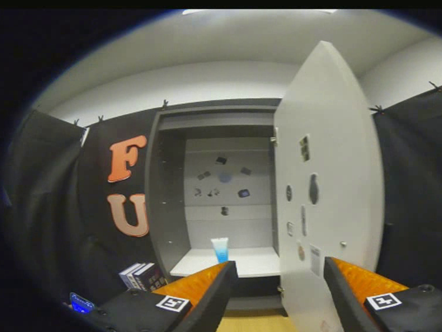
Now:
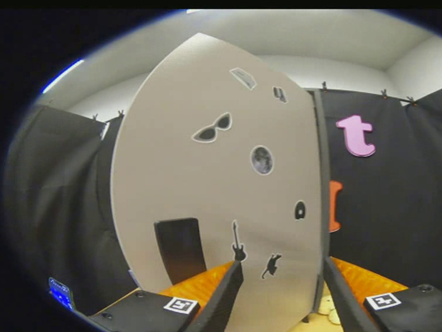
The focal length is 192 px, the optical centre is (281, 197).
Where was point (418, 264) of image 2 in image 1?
[385, 262]
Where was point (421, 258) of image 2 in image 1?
[388, 256]
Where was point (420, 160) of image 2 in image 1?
[383, 167]
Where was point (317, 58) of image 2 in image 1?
[291, 67]
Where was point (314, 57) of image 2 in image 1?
[288, 67]
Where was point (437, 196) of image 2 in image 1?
[400, 199]
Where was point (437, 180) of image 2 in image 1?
[399, 184]
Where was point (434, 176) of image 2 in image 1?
[397, 181]
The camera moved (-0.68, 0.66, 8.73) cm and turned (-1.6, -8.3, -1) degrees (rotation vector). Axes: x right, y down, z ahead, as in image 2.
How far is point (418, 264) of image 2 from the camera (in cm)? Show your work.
Match in image 1: (385, 262)
Lens distortion: too large to triangulate
Depth ≈ 86.8 cm
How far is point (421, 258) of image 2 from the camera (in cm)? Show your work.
Match in image 1: (388, 256)
Lens distortion: too large to triangulate
Depth ≈ 86.5 cm
